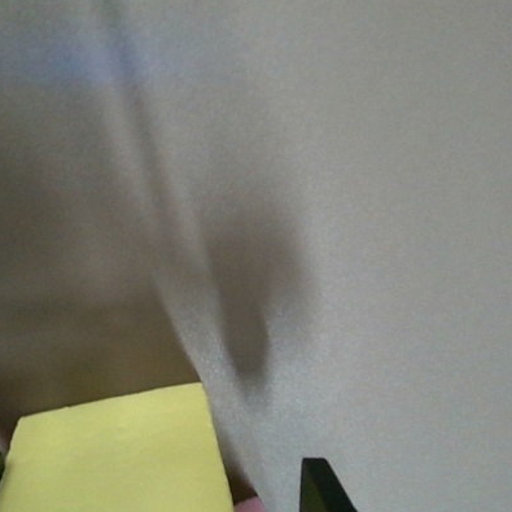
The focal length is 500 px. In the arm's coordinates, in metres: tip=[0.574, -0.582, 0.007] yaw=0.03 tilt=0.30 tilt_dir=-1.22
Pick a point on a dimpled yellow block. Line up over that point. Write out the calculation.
Dimpled yellow block: at (113, 508)
Where the gripper would land: (152, 454)
Gap right in the image ≈ -0.010 m
Gap up in the image ≈ 0.022 m (measured parallel to the ground, though from here the point appears below the landing spot)
Image right, in the arm's axes = (cos(yaw), sin(yaw)) = (cos(0.03), sin(0.03)) = (1.000, 0.030)
Image up, in the arm's axes = (-sin(yaw), cos(yaw)) = (-0.030, 1.000)
Move = gap right · image right + gap up · image up = -0.010 · (1.000, 0.030) + 0.022 · (-0.030, 1.000) = (-0.011, 0.022) m
Goal = tip + move = (0.574, -0.582) + (-0.011, 0.022) = (0.563, -0.560) m
Distance to move = √((-0.011)² + 0.022²) = 0.025 m
Already lined up (within 0.02 m)? 0.025 ≥ 0.02, so no
